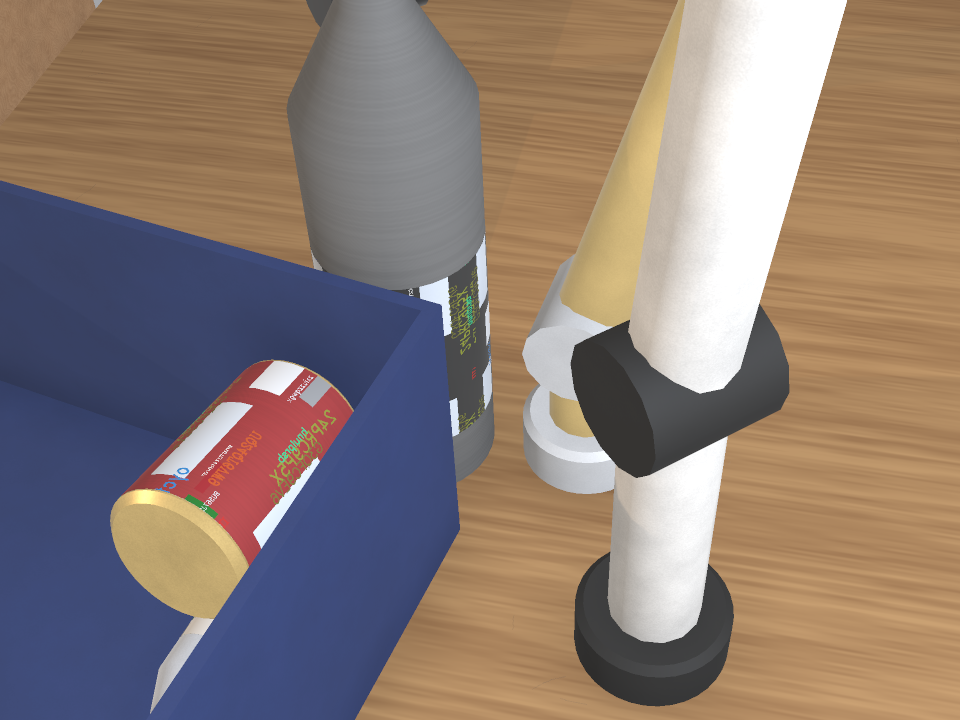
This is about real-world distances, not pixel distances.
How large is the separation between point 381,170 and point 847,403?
343mm

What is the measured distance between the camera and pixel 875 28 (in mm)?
1035

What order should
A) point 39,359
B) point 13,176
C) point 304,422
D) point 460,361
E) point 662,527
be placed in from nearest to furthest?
point 662,527 → point 304,422 → point 460,361 → point 39,359 → point 13,176

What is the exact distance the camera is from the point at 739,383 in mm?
490

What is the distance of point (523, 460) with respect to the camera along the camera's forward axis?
29.08 inches

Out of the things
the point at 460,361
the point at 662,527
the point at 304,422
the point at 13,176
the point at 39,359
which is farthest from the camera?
the point at 13,176

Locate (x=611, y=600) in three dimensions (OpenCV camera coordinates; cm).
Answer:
(6.3, 11.5, 61.6)

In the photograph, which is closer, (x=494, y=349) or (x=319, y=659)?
(x=319, y=659)

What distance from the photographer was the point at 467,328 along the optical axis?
2.146 feet

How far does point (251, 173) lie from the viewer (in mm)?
934

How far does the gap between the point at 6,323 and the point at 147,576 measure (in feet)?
0.775

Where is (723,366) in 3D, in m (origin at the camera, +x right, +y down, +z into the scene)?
(0.090, 0.002, 0.475)

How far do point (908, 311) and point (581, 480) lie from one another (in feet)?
0.840

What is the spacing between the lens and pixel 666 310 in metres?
0.454

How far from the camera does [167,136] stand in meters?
0.970

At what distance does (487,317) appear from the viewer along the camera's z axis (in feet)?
2.222

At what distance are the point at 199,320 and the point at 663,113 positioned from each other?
0.265 metres

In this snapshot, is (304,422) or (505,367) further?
(505,367)

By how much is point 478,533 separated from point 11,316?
0.964ft

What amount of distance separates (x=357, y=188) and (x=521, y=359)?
0.248 m

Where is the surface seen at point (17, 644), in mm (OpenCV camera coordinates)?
(-238, 146, 663)

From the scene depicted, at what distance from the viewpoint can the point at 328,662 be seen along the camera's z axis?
57.5 centimetres

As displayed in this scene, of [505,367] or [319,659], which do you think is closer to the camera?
[319,659]
